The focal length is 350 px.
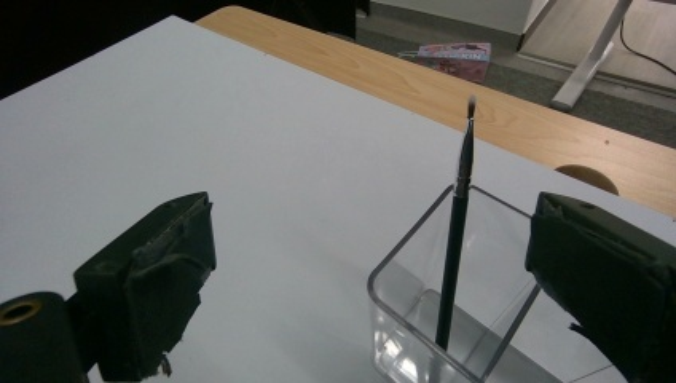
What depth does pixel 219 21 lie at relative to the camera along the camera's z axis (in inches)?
20.03

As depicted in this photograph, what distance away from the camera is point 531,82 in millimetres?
1320

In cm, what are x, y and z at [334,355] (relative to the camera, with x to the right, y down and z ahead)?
(-0.1, 9.2, 19.6)

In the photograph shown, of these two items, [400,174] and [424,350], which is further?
[400,174]

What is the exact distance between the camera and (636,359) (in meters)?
0.065

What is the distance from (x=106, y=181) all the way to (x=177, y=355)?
6.97 inches

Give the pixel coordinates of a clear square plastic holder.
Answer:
(466,326)

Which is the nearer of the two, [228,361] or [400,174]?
[228,361]

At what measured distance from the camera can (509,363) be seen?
0.183 metres

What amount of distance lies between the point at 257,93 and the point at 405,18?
1.515m

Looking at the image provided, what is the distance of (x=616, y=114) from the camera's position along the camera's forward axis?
118.8cm

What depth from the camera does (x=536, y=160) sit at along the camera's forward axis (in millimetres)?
297

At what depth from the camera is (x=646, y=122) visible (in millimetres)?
1159

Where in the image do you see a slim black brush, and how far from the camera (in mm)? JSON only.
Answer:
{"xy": [453, 246], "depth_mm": 133}

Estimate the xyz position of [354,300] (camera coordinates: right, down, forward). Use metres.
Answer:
(0.011, 0.067, 0.214)

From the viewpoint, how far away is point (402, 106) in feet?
1.166

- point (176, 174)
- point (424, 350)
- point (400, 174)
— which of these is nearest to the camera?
point (424, 350)

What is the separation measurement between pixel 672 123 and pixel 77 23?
1783mm

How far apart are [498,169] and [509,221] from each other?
0.152 metres
